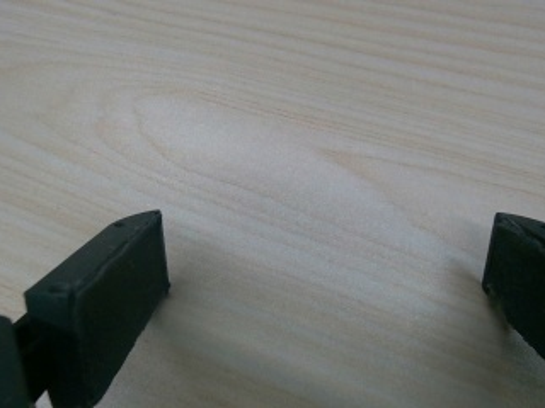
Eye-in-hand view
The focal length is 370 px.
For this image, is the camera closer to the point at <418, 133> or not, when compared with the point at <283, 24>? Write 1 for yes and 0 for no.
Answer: 1
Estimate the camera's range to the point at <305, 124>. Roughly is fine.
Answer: Approximately 5 inches
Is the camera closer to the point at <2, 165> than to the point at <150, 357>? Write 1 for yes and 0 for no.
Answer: 0
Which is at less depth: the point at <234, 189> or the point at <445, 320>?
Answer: The point at <445, 320>
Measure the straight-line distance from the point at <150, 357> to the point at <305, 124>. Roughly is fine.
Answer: Approximately 3 inches
